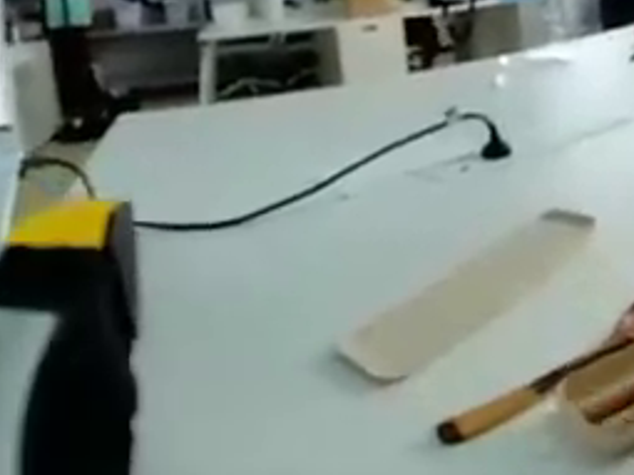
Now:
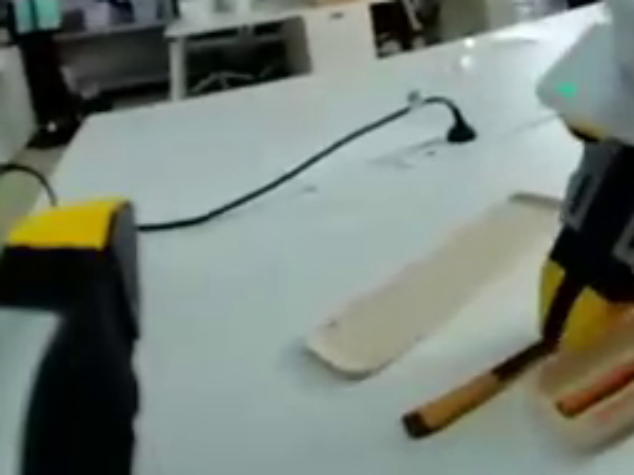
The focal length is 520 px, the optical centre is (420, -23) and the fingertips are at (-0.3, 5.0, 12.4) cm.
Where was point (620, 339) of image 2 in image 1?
out of view
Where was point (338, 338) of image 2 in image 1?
[371, 345]
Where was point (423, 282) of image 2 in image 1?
[455, 293]
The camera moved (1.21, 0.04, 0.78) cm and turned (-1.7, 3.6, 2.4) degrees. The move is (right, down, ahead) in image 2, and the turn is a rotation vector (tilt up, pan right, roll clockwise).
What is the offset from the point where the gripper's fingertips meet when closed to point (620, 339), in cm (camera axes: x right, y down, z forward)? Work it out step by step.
Match in image 1: out of view, so can't triangulate
Depth by eye ≈ 21.8 cm
Right of the camera ≈ 10.9 cm
Down from the camera ≈ 19.8 cm
From the fingertips = (right, down, depth) - fingertips = (10.9, 19.8, 21.8) - (-0.3, 5.0, 12.4) = (11.2, 14.8, 9.4) cm
Between the fingers? no
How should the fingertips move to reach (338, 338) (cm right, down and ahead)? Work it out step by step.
Match in image 1: (371, 345)
Lens distortion: too large to triangulate
Depth by eye ≈ 26.3 cm
Right of the camera ≈ -5.0 cm
Down from the camera ≈ 22.4 cm
From the fingertips = (right, down, depth) - fingertips = (-5.0, 22.4, 26.3) - (-0.3, 5.0, 12.4) = (-4.7, 17.4, 13.9) cm
Between the fingers? no
